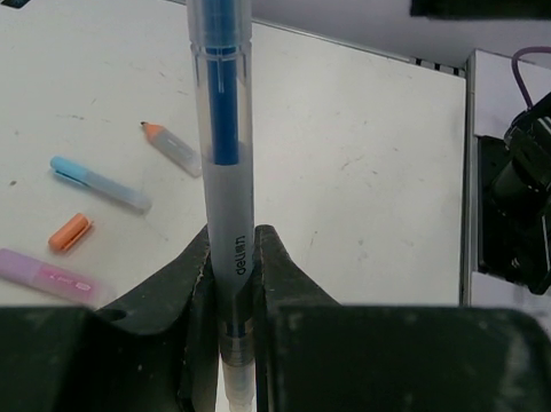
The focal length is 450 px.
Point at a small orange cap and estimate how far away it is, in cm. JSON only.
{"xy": [78, 226], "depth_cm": 43.8}
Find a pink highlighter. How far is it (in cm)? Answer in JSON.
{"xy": [12, 266], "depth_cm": 41.0}
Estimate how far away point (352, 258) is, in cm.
46.6
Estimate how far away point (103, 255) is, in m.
0.441
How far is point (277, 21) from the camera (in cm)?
73.9
